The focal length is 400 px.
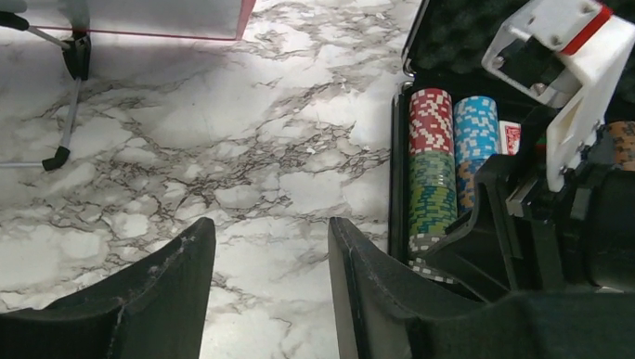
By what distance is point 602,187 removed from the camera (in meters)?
0.188

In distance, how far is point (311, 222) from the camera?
35.8 centimetres

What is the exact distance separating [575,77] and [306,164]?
0.244 metres

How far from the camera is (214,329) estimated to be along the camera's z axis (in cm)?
31.0

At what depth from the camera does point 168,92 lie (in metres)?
0.393

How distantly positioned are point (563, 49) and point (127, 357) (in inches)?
7.15

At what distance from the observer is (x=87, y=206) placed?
0.335 meters

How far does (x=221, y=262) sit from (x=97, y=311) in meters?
0.278

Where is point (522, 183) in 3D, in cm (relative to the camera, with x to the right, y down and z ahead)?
(9.6, 0.2, 19.5)

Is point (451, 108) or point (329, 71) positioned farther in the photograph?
point (329, 71)

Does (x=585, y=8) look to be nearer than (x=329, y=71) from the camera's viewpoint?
Yes

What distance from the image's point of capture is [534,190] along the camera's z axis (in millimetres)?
186

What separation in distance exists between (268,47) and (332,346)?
0.306m

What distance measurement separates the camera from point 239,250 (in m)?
0.338

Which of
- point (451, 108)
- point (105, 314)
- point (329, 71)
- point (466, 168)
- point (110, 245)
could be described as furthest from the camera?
point (329, 71)

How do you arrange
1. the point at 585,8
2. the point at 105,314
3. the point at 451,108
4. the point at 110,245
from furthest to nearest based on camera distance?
the point at 451,108 → the point at 110,245 → the point at 585,8 → the point at 105,314

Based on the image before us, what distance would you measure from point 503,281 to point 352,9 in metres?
0.359

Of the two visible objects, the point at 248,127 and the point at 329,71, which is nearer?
the point at 248,127

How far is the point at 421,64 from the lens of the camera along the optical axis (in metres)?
0.392

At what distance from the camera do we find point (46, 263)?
0.310 meters

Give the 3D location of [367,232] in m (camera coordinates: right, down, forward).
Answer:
(0.044, 0.047, 0.362)

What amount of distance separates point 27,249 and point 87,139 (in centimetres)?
10.8

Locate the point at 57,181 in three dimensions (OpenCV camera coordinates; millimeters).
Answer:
(-230, 2, 339)
